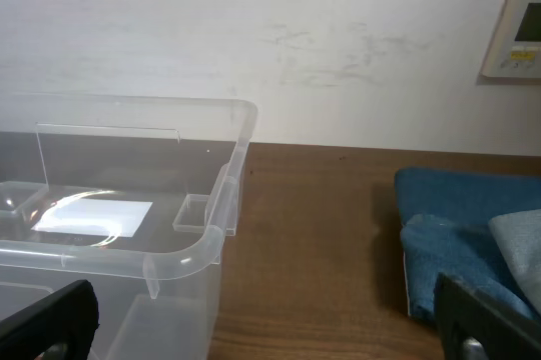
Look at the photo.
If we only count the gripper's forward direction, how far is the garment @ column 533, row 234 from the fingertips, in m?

0.148 meters

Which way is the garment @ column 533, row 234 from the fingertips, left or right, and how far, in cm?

right: 22.7 centimeters

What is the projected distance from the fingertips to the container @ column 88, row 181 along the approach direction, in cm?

34.3 centimeters

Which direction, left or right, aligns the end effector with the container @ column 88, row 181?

left

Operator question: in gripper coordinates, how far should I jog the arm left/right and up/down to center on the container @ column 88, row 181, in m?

left: 0.234 meters / down: 0.123 meters

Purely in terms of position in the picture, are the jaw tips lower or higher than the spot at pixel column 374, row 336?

higher

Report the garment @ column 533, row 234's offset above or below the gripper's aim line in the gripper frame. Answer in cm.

down: 7.8 centimeters

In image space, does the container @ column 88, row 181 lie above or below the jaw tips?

above

